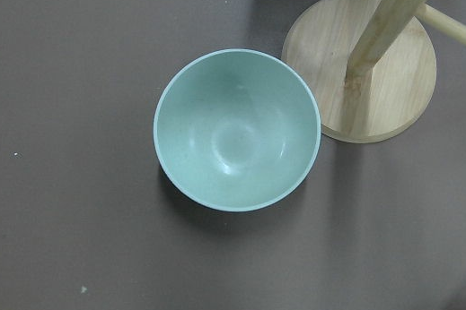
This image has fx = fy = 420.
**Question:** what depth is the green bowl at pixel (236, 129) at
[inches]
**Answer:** 15.0 inches

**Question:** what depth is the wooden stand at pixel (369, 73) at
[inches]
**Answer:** 15.5 inches

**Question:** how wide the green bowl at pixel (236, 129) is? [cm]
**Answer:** 13.4 centimetres

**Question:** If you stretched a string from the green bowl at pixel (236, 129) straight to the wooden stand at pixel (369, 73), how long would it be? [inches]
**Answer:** 5.4 inches

